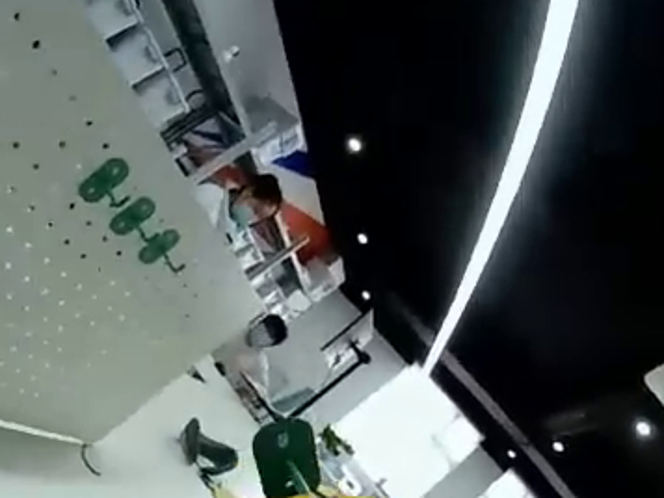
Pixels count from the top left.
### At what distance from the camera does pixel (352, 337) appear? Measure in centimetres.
Close to 222.6 cm.

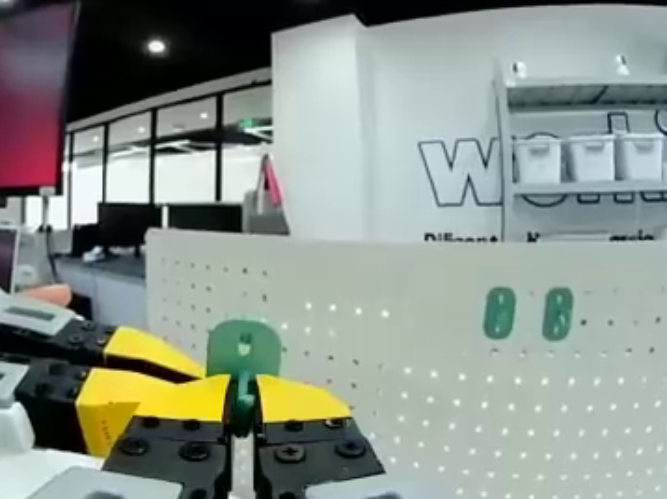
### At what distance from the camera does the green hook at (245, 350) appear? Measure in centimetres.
Close to 12.2 cm.

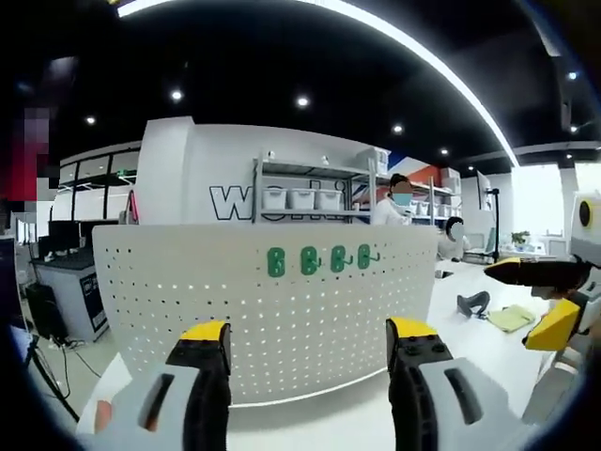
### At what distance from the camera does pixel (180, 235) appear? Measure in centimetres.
Close to 23.9 cm.

